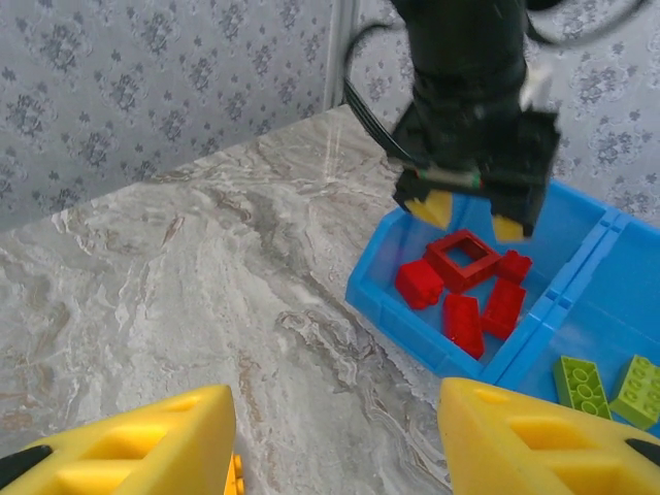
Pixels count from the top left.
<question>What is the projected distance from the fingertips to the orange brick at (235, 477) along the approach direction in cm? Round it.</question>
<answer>11</answer>
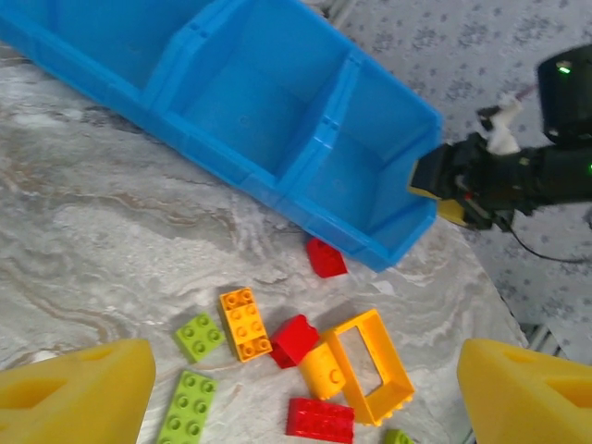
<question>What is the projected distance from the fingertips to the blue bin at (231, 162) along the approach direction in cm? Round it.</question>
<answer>28</answer>
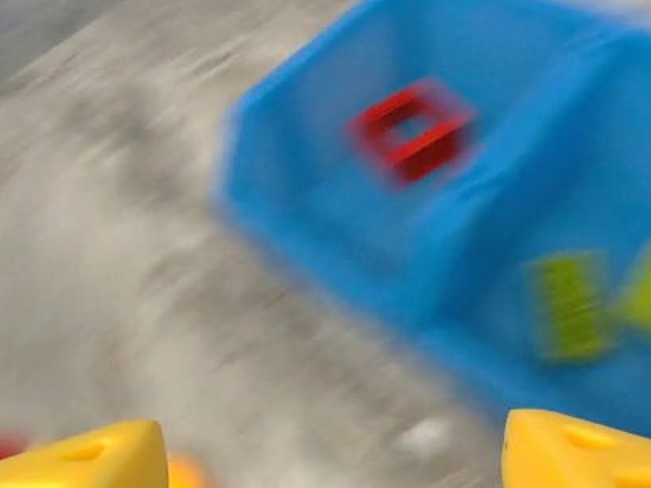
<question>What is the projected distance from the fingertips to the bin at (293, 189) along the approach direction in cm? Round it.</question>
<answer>35</answer>
